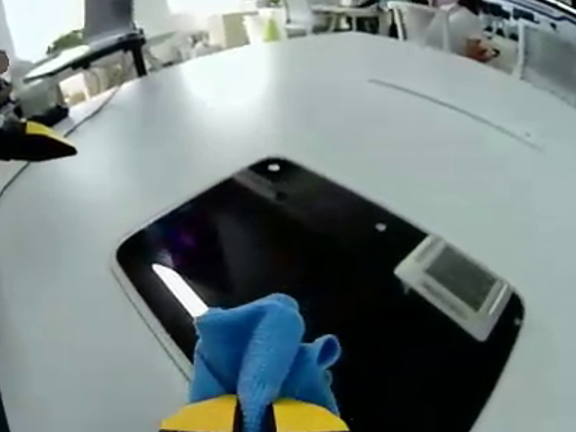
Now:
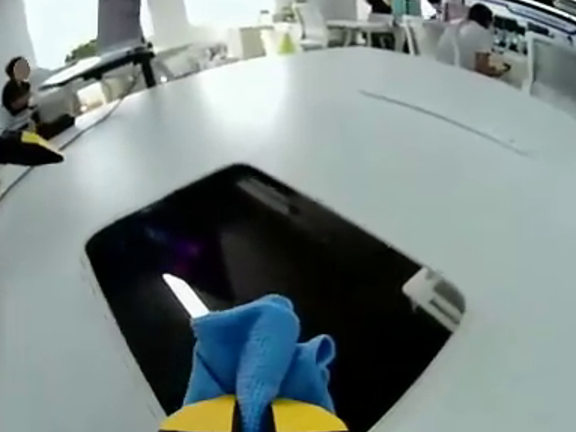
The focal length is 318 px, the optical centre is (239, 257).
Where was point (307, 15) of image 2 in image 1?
[292, 1]
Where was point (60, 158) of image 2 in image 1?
[72, 150]
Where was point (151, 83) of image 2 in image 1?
[142, 71]
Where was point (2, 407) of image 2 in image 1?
out of view
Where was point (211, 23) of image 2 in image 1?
[192, 10]
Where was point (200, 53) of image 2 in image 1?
[182, 41]
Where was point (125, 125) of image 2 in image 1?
[122, 116]
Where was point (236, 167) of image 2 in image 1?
[269, 158]
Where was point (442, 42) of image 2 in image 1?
[432, 28]
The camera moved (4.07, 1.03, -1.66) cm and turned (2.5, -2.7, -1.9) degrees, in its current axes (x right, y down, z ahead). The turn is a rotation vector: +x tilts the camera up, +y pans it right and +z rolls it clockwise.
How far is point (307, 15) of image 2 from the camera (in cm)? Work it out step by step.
Match in image 1: (292, 1)
Lens distortion: too large to triangulate
Depth: about 281.7 cm
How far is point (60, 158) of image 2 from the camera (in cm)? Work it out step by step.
Match in image 1: (72, 150)
Lens distortion: too large to triangulate
Depth: about 25.3 cm
